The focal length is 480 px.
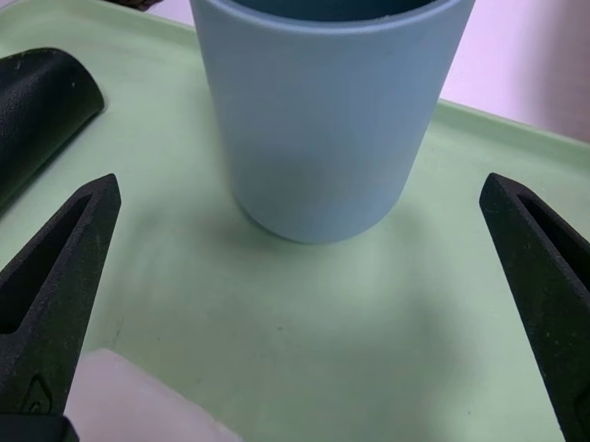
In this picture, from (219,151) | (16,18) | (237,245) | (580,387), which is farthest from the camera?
(16,18)

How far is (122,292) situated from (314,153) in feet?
0.316

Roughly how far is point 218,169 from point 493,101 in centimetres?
13.4

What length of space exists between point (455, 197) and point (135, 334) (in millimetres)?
137

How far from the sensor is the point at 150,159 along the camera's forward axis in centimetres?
20.7

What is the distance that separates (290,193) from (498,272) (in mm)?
89

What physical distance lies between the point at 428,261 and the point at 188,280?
91 mm

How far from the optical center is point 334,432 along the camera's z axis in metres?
0.153

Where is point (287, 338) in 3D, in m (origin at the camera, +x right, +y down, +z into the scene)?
(-0.003, 0.041, 0.169)

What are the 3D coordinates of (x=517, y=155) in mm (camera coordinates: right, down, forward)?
(95, -28, 212)

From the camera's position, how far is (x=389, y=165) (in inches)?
5.70

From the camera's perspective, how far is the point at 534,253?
0.099 meters

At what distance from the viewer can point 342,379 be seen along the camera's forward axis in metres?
0.162

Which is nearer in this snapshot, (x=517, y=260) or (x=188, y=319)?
(x=517, y=260)

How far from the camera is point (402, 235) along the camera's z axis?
0.625 feet

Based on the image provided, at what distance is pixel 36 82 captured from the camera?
18.1 cm

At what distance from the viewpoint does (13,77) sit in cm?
17.9

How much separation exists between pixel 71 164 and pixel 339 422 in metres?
0.154

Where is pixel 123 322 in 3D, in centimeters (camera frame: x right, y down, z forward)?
(-6.3, 3.7, 16.9)

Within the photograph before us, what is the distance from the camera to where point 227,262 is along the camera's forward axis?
18.3 cm

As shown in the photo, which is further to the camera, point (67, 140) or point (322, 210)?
point (67, 140)

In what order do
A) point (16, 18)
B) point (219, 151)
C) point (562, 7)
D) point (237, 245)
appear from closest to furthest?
point (237, 245) < point (219, 151) < point (16, 18) < point (562, 7)

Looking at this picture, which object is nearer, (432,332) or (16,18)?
(432,332)
